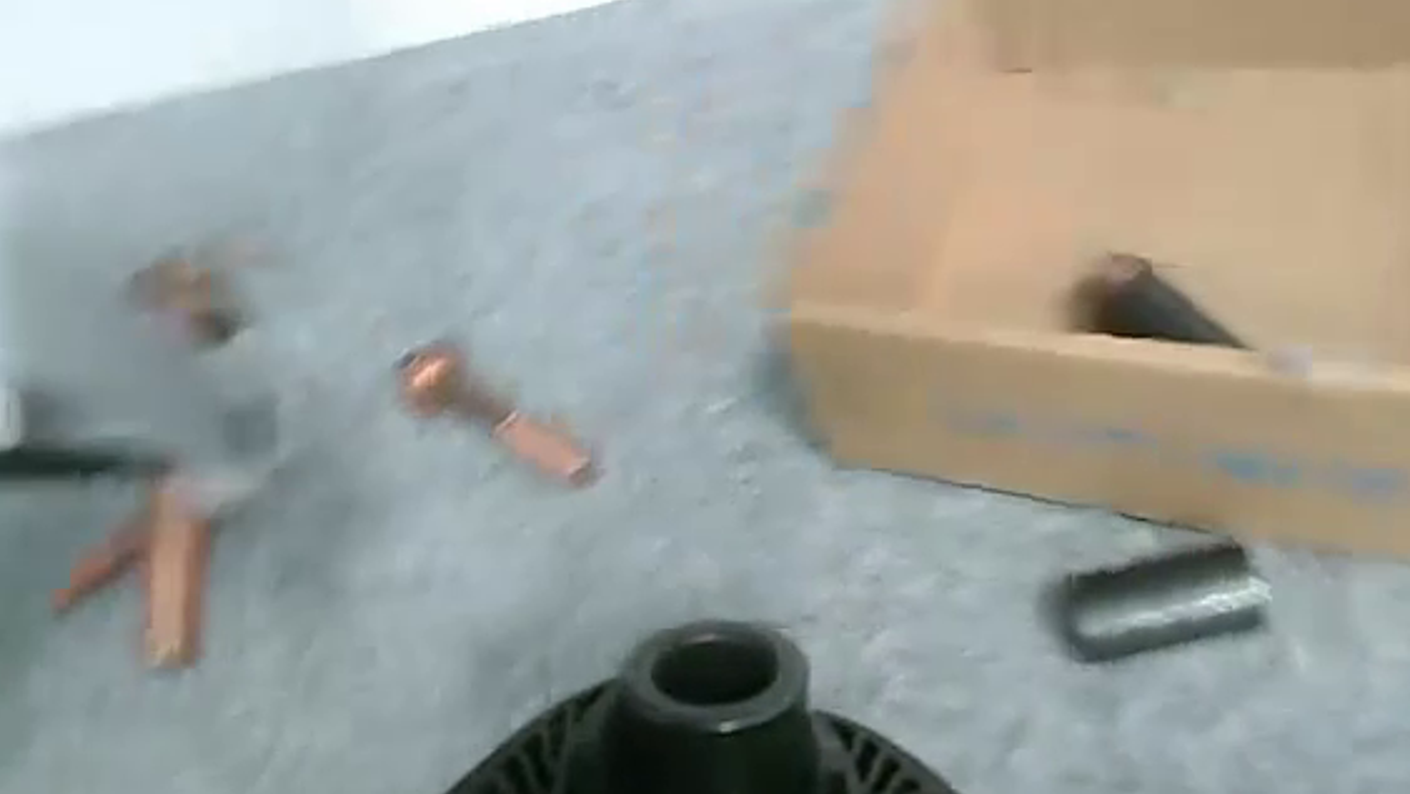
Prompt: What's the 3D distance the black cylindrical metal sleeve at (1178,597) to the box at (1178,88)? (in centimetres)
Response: It's about 16.8cm.

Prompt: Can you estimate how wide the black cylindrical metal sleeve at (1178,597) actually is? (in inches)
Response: Maybe 0.7in.

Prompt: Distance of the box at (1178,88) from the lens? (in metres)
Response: I'd estimate 0.314m.

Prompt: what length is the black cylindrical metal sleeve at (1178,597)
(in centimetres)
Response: 3.8cm or so.

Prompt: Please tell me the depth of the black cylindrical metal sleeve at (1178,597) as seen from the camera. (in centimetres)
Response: 21.7cm, roughly.

